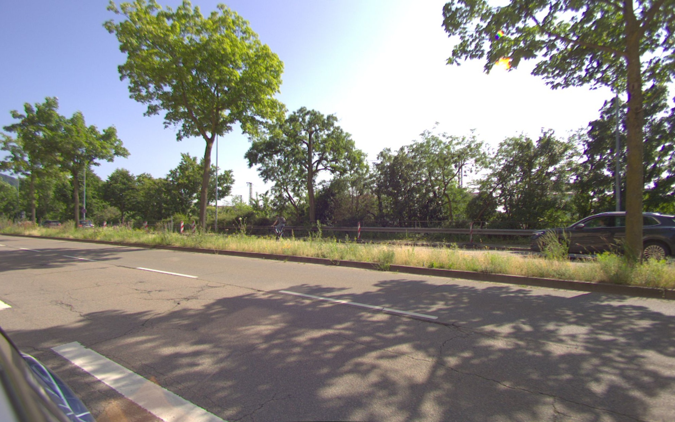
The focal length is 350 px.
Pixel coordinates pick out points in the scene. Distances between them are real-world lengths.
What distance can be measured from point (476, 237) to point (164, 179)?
46004 millimetres

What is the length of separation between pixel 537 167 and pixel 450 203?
6.42m

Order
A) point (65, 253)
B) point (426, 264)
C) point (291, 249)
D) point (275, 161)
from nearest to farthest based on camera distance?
point (426, 264)
point (291, 249)
point (65, 253)
point (275, 161)

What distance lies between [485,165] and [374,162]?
755cm

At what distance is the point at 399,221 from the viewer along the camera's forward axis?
2599 centimetres

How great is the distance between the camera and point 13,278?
8758mm

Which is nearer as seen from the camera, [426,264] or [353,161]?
[426,264]

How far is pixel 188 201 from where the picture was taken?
44227 mm

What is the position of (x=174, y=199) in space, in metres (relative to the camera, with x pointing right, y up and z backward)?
(-19.66, 1.28, -43.59)

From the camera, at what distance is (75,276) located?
28.9 feet

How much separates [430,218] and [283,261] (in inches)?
658

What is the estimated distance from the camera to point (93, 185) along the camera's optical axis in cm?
5837

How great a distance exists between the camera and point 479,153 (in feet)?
77.2

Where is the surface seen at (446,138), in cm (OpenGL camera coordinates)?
(765, 465, -2344)

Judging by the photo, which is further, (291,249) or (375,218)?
(375,218)

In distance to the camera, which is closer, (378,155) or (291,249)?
(291,249)

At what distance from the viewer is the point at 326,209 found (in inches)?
1169

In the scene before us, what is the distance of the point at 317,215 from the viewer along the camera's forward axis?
29690 mm

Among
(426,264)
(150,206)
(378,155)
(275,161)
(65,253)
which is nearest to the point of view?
(426,264)

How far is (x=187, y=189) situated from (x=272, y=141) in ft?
48.6

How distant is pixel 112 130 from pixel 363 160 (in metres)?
19.4

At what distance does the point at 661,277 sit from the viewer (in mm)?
5952

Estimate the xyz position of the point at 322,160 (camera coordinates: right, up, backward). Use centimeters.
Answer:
(-75, 391, -2848)
